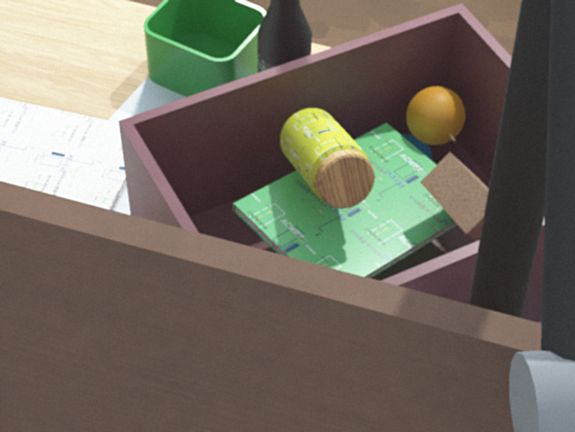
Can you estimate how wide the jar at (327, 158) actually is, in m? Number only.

0.06

